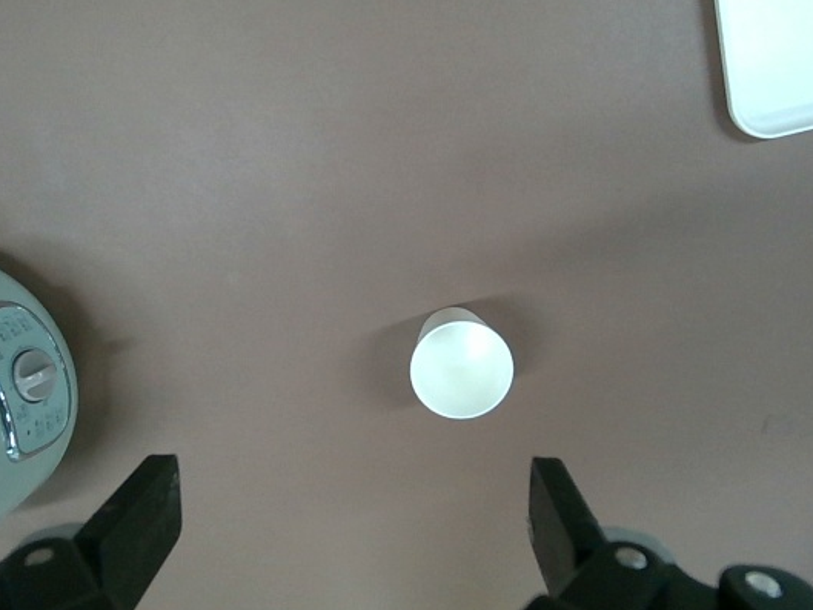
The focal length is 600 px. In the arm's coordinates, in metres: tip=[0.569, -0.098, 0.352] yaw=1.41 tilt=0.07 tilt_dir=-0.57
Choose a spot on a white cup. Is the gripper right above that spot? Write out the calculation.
White cup: at (460, 361)
Where the gripper would land: (391, 274)
Offset right in the image ≈ 0.053 m
Offset up in the image ≈ -0.052 m
Image right, in the arm's axes = (cos(yaw), sin(yaw)) = (cos(1.41), sin(1.41)) = (0.160, 0.987)
Image up, in the arm's axes = (-sin(yaw), cos(yaw)) = (-0.987, 0.160)
Move = offset right × image right + offset up × image up = 0.053 × (0.160, 0.987) + (-0.052) × (-0.987, 0.160) = (0.060, 0.044) m
New position = tip + move = (0.569, -0.098) + (0.060, 0.044) = (0.629, -0.054) m
Length of the move = √(0.060² + 0.044²) = 0.074 m
Lined up (within 0.02 m)? 0.074 ≥ 0.02, so no
